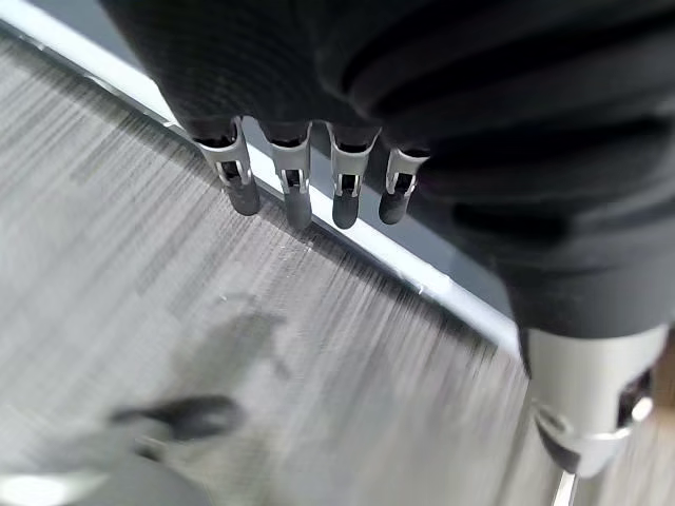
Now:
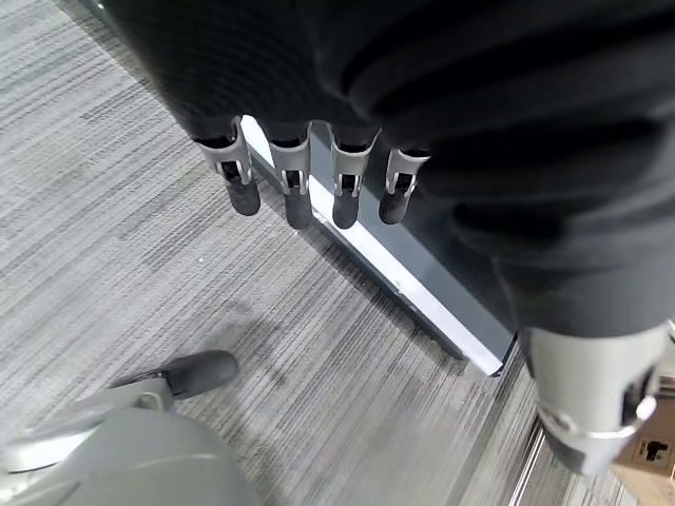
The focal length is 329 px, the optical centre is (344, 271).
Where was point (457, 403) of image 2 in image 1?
[494, 387]
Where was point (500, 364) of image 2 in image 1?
hidden
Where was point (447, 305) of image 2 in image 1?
[476, 294]
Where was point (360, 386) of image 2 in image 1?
[398, 386]
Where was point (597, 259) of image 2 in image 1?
on the gripper
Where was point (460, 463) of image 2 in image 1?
[506, 445]
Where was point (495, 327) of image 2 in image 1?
hidden
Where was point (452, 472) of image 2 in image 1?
[501, 456]
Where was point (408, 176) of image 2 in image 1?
on the gripper
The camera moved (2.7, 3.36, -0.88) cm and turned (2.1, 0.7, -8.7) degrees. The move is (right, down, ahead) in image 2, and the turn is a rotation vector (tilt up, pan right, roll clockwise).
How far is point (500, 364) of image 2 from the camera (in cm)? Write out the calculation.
Match in image 1: hidden, so can't triangulate
Depth by eye ≈ 56.2 cm
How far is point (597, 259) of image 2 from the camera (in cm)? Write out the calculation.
Match in image 1: it moves with the camera, so can't triangulate
Depth by eye ≈ 6.1 cm
